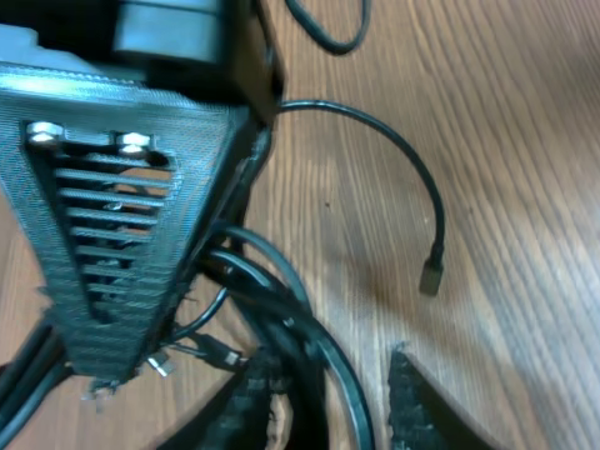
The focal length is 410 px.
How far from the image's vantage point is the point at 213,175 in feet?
0.315

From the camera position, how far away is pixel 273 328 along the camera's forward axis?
4.65 inches

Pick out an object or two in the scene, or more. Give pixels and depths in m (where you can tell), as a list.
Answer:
- small plug (431,275): 0.295 m
- cables (299,311)

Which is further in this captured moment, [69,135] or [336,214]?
[336,214]

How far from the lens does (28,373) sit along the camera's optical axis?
0.388 feet

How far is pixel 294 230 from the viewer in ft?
1.190

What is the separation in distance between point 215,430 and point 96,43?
0.253ft

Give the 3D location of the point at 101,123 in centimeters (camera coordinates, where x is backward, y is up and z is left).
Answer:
(-9.5, 2.3, 4.4)

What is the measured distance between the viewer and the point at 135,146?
9.6cm

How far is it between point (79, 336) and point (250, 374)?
0.057 metres

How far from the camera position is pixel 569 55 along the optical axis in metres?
0.298

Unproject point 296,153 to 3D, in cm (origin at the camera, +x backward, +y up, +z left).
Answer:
(-38.9, 6.8, 0.2)

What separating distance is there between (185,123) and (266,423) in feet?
0.216

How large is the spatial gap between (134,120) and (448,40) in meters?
0.340

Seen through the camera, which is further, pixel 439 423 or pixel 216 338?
pixel 216 338

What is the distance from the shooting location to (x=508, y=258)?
0.274 meters

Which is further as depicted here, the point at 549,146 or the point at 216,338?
the point at 216,338

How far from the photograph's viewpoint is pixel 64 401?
0.423 m
